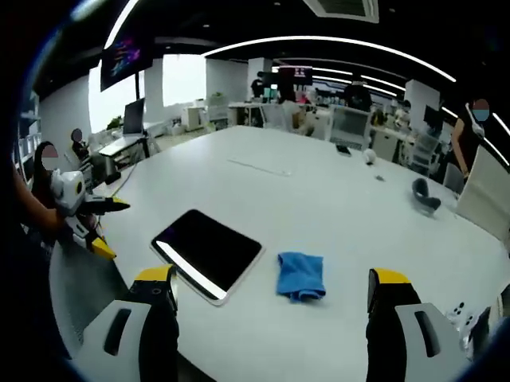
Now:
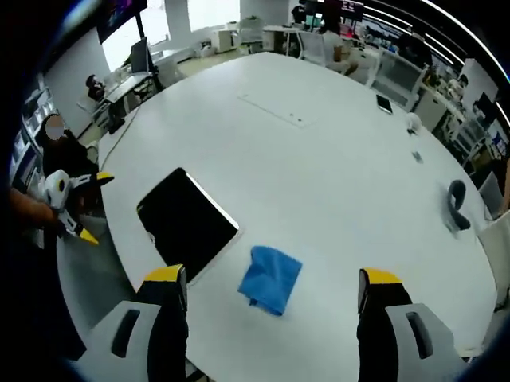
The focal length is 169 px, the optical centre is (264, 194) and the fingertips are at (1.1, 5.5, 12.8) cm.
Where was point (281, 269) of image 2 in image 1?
[310, 264]
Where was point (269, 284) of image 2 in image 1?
[304, 276]
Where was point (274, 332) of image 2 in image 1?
[321, 318]
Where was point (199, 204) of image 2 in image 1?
[220, 233]
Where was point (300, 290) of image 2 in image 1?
[328, 279]
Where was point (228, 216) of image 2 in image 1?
[249, 237]
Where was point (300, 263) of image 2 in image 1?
[321, 257]
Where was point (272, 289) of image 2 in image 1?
[308, 279]
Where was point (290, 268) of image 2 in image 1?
[315, 262]
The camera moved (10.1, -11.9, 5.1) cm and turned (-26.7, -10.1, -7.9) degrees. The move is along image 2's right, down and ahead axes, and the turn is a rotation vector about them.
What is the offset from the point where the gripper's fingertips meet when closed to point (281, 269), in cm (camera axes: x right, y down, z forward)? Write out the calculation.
Same point in image 1: (310, 264)
Lens distortion: small
Without the rotation = (310, 264) rotated by (26.7, 10.1, 7.9) degrees = (334, 191)
Disparity in y = 191 - 269 = -78 px
Pixels from centre = 191 - 194 = -3 px
Depth = (focal length * move down - pixels from centre * move ahead) / disparity = (169 * (-11.9) - (-3) * 5.1) / (-78) = (-2011.1 - (-15.3)) / (-78) = -1995.8 / (-78) = 25.6 cm
Right of the camera ~ 2.8 cm
Down from the camera ~ 12.2 cm
Offset = (right, down, depth) - fingertips = (2.8, 12.2, 25.6) - (1.1, 5.5, 12.8) = (1.7, 6.7, 12.8) cm
Is that point where the fingertips would close? no
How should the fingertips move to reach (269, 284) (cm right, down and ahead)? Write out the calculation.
Same point in image 1: (304, 276)
Lens distortion: small
Without the rotation = (304, 276) rotated by (26.7, 10.1, 7.9) degrees = (325, 200)
Disparity in y = 200 - 284 = -84 px
Pixels from centre = 200 - 194 = 6 px
Depth = (focal length * move down - pixels from centre * move ahead) / disparity = (169 * (-11.9) - 6 * 5.1) / (-84) = (-2011.1 - 30.6) / (-84) = -2041.7 / (-84) = 24.3 cm
Right of the camera ~ 0.8 cm
Down from the camera ~ 14.4 cm
Offset = (right, down, depth) - fingertips = (0.8, 14.4, 24.3) - (1.1, 5.5, 12.8) = (-0.3, 8.9, 11.5) cm
Is that point where the fingertips would close? no
